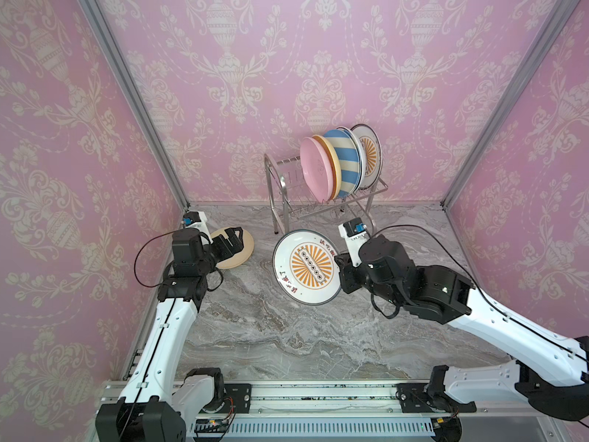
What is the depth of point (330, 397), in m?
0.769
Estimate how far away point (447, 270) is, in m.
0.444
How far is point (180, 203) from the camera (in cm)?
124.4
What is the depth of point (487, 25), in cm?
74.4
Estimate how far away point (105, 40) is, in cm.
75.6
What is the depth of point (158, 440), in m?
0.385
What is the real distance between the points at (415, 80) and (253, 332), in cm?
94.5
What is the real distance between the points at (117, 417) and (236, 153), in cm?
89.2
